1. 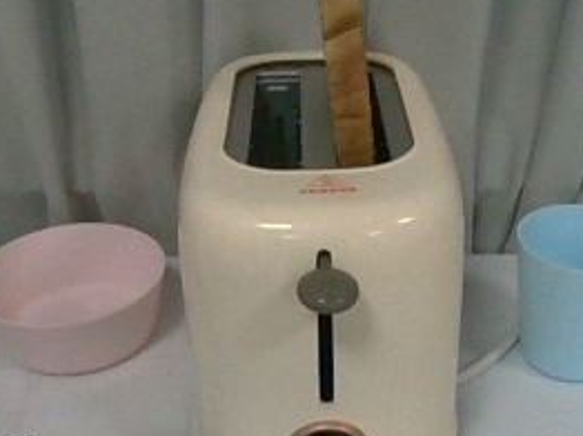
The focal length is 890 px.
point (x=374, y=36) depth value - 51.6 cm.
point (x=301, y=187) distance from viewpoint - 36.9 cm.
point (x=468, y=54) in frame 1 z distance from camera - 51.0 cm.
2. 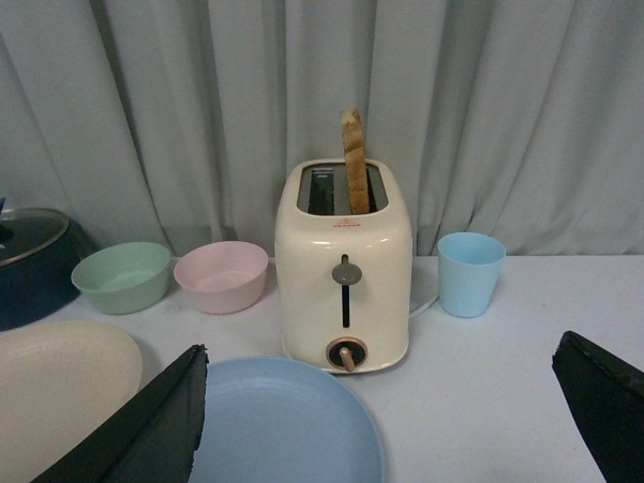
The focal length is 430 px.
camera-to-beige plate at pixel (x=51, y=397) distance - 40.5 cm.
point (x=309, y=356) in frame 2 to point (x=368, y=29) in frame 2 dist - 34.1 cm.
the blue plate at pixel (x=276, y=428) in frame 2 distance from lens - 36.9 cm.
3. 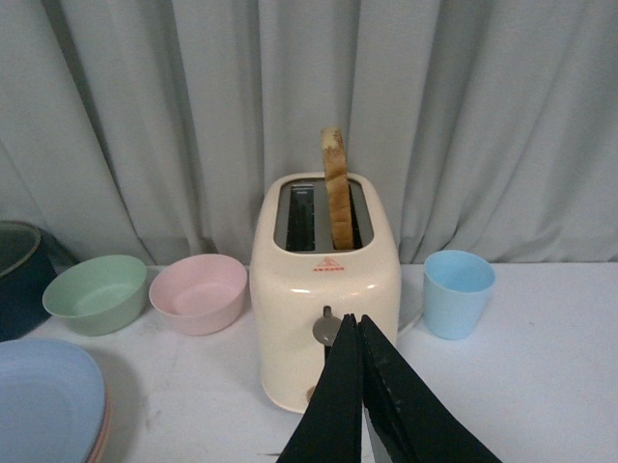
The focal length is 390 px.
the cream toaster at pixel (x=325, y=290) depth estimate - 28.3 cm.
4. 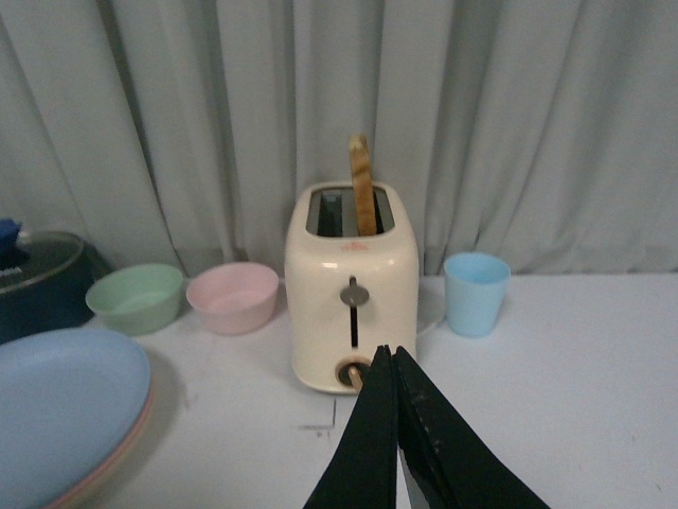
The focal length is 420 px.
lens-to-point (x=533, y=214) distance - 56.0 cm.
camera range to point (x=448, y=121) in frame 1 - 54.1 cm.
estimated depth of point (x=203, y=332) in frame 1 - 38.6 cm.
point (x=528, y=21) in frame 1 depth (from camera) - 52.4 cm.
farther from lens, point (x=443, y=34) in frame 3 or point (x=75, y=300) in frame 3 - Point (x=75, y=300) in frame 3.
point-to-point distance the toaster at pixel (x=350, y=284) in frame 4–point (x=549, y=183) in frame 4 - 33.6 cm.
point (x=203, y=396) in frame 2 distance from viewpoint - 9.2 cm.
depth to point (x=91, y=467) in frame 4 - 32.0 cm.
